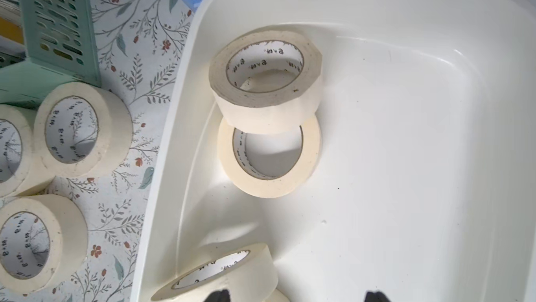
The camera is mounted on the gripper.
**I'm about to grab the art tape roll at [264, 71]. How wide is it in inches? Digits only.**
4.5

